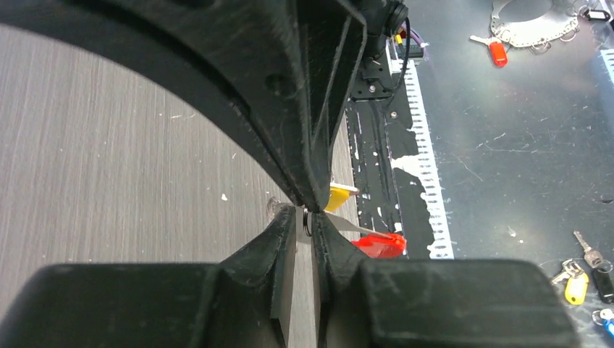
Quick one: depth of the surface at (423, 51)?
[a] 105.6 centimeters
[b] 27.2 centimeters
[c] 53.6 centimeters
c
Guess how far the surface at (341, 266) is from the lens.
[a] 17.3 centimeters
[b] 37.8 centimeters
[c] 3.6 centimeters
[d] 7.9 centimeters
d
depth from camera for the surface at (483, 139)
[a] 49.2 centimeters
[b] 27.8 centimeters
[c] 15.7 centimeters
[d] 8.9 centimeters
a
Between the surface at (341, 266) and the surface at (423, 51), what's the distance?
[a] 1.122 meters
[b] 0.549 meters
b
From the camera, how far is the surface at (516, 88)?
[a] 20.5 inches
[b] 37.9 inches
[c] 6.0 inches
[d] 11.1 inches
a
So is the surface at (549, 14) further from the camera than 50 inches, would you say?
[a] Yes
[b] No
b
